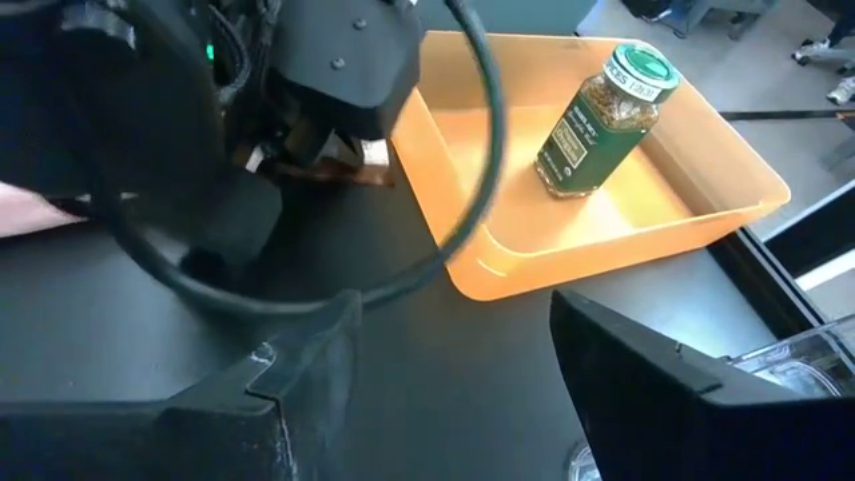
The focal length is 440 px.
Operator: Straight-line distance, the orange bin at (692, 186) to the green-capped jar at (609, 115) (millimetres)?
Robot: Just about 148 millimetres.
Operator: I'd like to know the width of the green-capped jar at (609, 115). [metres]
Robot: I'd estimate 0.052 metres.
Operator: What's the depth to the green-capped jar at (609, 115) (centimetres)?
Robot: Close to 27.6 centimetres.
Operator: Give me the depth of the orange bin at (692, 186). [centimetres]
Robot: 36.8 centimetres or so.
